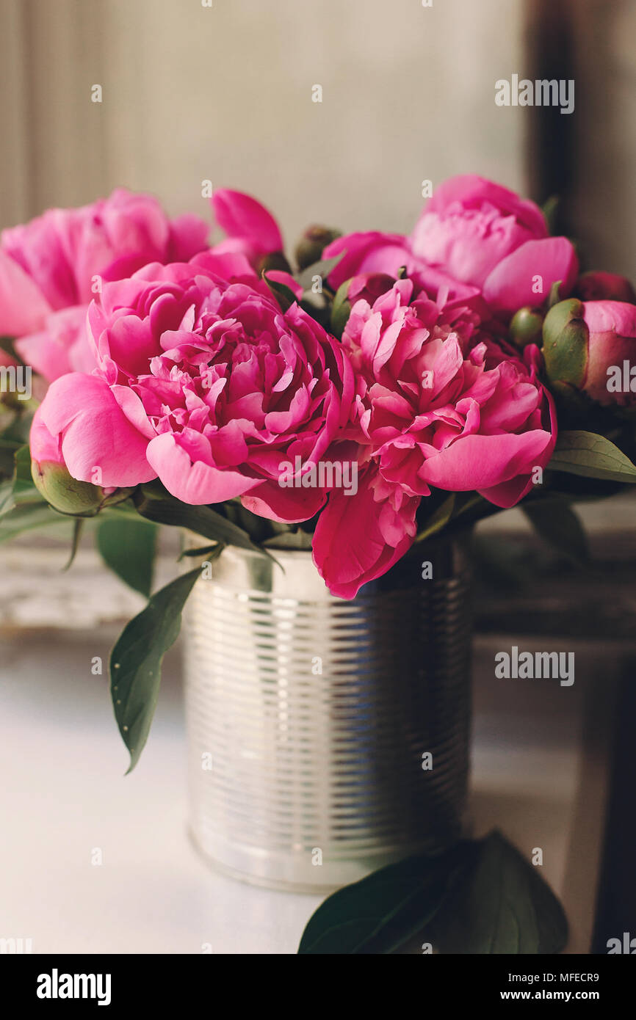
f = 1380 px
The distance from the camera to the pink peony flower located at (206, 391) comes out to 0.430m.
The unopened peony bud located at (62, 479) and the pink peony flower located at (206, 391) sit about 0.060m from each other.
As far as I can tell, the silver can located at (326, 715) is 0.522m from the camera.
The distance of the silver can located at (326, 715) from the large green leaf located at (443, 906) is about 0.087m.
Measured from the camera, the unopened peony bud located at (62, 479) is 0.451m away.
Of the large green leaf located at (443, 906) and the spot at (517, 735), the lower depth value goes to the large green leaf located at (443, 906).
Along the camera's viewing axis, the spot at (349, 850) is 0.535m out.
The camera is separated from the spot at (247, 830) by 0.544m.
